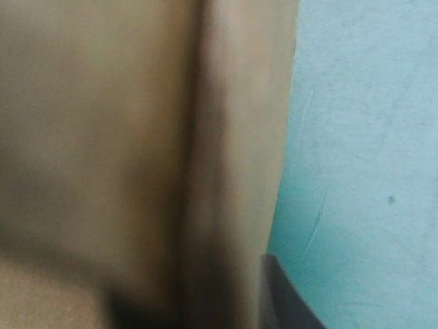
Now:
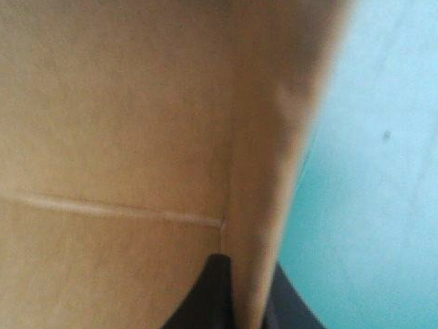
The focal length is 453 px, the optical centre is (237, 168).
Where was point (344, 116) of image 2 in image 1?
[352, 182]
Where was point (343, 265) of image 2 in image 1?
[354, 327]
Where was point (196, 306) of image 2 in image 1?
on the gripper
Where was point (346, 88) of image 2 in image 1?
[353, 157]
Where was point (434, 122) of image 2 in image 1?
[434, 190]
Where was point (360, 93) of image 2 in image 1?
[365, 162]
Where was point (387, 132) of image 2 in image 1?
[391, 197]
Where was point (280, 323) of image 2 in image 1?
on the gripper
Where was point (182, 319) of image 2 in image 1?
on the gripper
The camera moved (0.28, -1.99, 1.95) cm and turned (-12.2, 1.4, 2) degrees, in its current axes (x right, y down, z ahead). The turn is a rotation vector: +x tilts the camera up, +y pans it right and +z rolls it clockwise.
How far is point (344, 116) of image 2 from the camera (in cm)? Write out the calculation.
In image 1: (352, 182)
Lens distortion: small
Without the rotation = (352, 182) rotated by (12.2, -1.4, -2) degrees = (341, 81)
Parallax in y = 81 - 116 = -35 px
Pixels from centre = 81 - 168 = -87 px
Depth = (focal length * move down - pixels from centre * move ahead) / parallax = (453 * (-1.99) - (-87) * 1.95) / (-35) = (-901.47 - (-169.65)) / (-35) = -731.82 / (-35) = 20.9 cm
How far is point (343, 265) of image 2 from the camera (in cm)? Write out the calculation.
In image 1: (354, 327)
Lens distortion: small
Without the rotation = (354, 327) rotated by (12.2, -1.4, -2) degrees = (340, 220)
Parallax in y = 220 - 265 = -45 px
Pixels from centre = 220 - 168 = 52 px
Depth = (focal length * move down - pixels from centre * move ahead) / parallax = (453 * (-1.99) - 52 * 1.95) / (-45) = (-901.47 - 101.4) / (-45) = -1002.87 / (-45) = 22.3 cm
